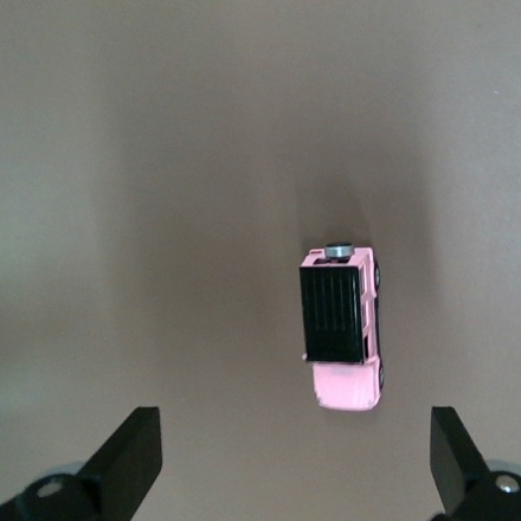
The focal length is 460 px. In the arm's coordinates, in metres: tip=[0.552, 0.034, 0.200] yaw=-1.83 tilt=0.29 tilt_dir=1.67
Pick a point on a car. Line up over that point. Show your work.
Car: at (339, 272)
Going straight down, the gripper lands at: (380, 278)
Error right in the image ≈ -0.021 m
Error up in the image ≈ 0.014 m
Image right, in the arm's axes = (cos(yaw), sin(yaw)) = (cos(-1.83), sin(-1.83)) = (-0.256, -0.967)
Image up, in the arm's axes = (-sin(yaw), cos(yaw)) = (0.967, -0.256)
Move = error right × image right + error up × image up = -0.021 × (-0.256, -0.967) + 0.014 × (0.967, -0.256) = (0.019, 0.017) m
Target = tip + move = (0.552, 0.034) + (0.019, 0.017) = (0.571, 0.051) m
Length of the move = √(0.019² + 0.017²) = 0.025 m
Lined up before the move (within 0.02 m)? 0.025 ≥ 0.02, so no
